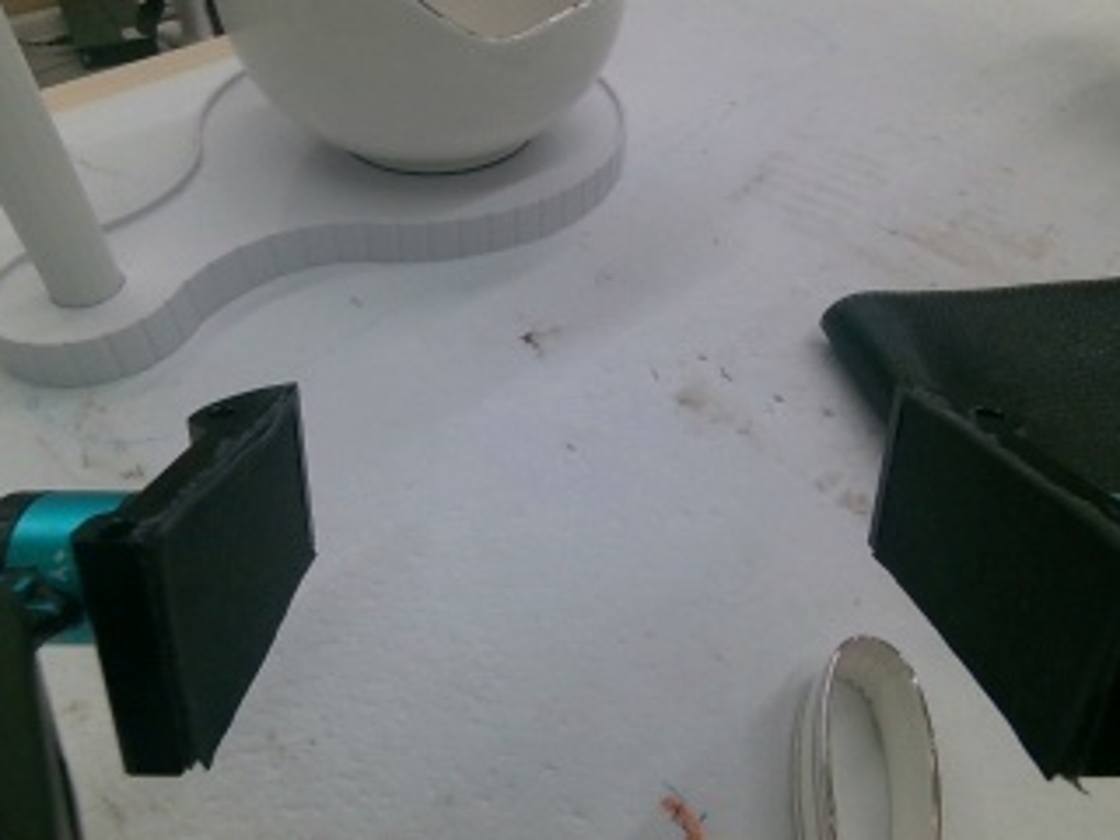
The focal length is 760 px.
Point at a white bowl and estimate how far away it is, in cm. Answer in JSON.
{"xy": [425, 82], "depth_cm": 21.9}
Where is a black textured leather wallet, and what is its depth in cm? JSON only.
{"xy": [1069, 393], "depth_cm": 20.0}
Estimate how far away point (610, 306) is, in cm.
24.2
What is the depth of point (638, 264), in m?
0.258
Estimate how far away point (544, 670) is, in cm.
15.9
